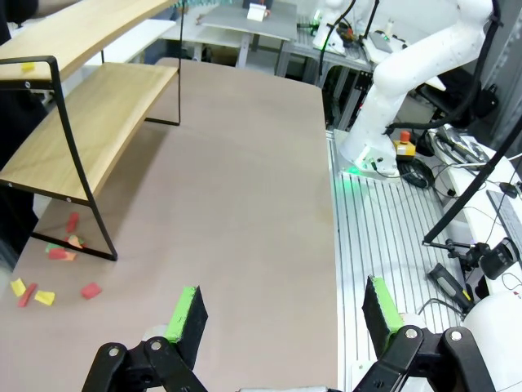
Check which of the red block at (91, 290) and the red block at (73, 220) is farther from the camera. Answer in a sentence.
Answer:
Checking the red block at (91, 290) against the red block at (73, 220), the farther from the camera turns out to be the red block at (73, 220).
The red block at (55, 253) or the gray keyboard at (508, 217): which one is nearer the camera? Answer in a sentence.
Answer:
For the red block at (55, 253) versus the gray keyboard at (508, 217), closer to the camera is the red block.
